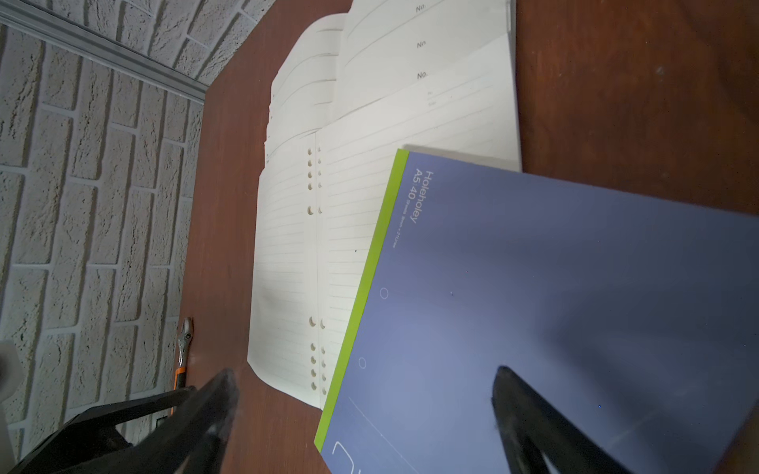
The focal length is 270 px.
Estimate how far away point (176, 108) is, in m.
0.628
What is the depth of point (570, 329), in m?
0.106
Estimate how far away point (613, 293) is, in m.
0.098
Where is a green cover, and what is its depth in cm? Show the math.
Location: (401, 157)
Endpoints: (318, 449), (403, 150)
Size in the image = sqrt((403 - 318)^2 + (449 - 150)^2) = 311 px
Actual size: about 21.4 cm
Distance from the camera = focal length * actual size / size in the image = 270 * 21.4 / 311 = 18.6 cm
